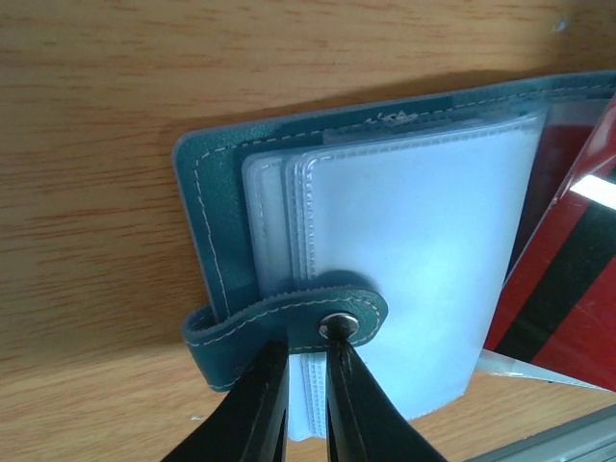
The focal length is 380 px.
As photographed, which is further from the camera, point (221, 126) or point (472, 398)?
point (472, 398)

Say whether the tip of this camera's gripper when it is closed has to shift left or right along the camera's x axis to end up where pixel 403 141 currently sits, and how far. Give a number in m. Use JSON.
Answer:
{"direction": "right", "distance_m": 0.019}

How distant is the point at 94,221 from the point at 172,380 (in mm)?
50

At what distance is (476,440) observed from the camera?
188 mm

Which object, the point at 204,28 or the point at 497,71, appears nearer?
the point at 204,28

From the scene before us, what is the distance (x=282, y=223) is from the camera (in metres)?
0.08

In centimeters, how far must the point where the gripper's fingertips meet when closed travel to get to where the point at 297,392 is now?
1.3

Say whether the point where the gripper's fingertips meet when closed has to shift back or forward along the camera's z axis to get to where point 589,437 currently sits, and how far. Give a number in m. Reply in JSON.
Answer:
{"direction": "forward", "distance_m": 0.150}

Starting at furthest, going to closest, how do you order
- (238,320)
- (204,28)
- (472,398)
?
(472,398) → (238,320) → (204,28)

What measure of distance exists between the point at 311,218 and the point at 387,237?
0.02m

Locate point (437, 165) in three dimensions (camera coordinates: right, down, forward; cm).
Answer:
(2.7, -1.3, 7.7)

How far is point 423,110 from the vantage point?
7.9cm

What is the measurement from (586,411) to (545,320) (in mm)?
173

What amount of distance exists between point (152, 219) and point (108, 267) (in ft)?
0.05

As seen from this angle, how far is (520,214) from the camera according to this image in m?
0.09

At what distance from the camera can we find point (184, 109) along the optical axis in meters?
0.07

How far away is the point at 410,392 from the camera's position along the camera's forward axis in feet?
0.38

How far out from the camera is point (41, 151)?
0.207 ft

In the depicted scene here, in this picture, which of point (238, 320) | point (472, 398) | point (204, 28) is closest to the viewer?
point (204, 28)

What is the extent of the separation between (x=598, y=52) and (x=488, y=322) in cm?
7.4

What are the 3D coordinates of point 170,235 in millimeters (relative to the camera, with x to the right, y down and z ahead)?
(-28, 1, 79)

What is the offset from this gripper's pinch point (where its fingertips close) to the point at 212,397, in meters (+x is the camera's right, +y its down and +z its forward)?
(-0.027, 0.015, 0.013)

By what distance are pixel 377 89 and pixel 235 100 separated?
2.9 cm

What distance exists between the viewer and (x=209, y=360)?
8.6cm

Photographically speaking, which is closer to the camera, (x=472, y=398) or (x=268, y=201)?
(x=268, y=201)

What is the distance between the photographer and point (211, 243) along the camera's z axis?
0.08 meters

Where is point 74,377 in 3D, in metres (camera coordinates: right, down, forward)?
(-0.055, 0.036, 0.089)
